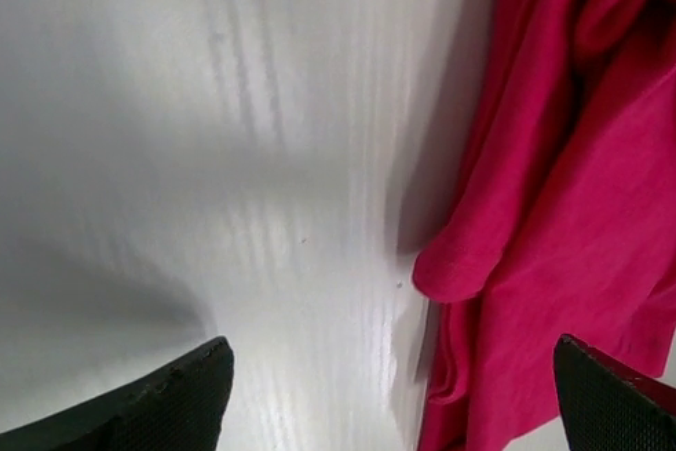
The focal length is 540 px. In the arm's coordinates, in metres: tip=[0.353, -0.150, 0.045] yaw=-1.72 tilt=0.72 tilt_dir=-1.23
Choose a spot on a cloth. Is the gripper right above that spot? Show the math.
Cloth: at (642, 64)
Spot straight below the gripper: (321, 289)
Offset right in the picture ~ 0.081 m
Offset up in the picture ~ 0.066 m
Picture right, in the arm's axes = (cos(yaw), sin(yaw)) = (cos(-1.72), sin(-1.72)) = (-0.149, -0.989)
Picture up, in the arm's axes = (-sin(yaw), cos(yaw)) = (0.989, -0.149)
Move = offset right * picture right + offset up * picture up = 0.081 * (-0.149, -0.989) + 0.066 * (0.989, -0.149) = (0.053, -0.090) m
Target = tip + move = (0.353, -0.150) + (0.053, -0.090) = (0.406, -0.240) m
Distance to move = sqrt(0.053**2 + (-0.090)**2) = 0.104 m
Lined up (within 0.02 m)? 0.104 >= 0.02, so no
